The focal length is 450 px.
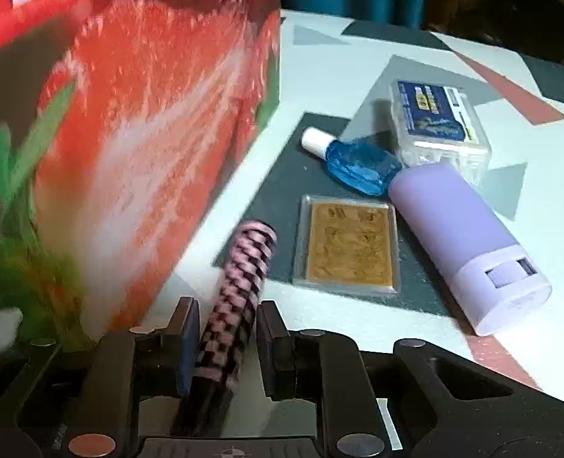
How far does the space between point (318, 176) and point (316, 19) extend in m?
0.275

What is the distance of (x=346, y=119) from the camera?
29.5 cm

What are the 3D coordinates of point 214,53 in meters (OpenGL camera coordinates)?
(-0.027, 0.074, -0.180)

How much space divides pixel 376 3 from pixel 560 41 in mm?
447

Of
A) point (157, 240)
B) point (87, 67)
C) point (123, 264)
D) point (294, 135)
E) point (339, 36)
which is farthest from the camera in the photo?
point (339, 36)

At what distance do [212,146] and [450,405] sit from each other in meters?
0.163

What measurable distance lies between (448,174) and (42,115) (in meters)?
0.189

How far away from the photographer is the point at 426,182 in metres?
0.215

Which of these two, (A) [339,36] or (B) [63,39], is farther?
(A) [339,36]

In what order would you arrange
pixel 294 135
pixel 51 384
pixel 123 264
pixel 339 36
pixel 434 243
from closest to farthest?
1. pixel 51 384
2. pixel 123 264
3. pixel 434 243
4. pixel 294 135
5. pixel 339 36

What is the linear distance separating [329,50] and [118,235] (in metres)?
0.303

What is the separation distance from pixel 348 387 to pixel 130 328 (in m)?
0.116

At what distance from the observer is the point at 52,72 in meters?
0.093

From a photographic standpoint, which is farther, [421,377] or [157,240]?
[157,240]

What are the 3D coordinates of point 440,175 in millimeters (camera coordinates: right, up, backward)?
(80, 26, -218)

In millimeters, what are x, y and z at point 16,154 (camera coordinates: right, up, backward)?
(-59, 16, -89)

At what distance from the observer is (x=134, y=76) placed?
0.419 ft

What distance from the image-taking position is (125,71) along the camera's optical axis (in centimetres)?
12.3

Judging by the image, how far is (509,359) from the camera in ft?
0.560

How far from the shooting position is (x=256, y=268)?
18.3 centimetres

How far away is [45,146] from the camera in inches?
3.85

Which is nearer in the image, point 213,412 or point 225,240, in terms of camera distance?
point 213,412

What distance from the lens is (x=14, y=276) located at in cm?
9.7
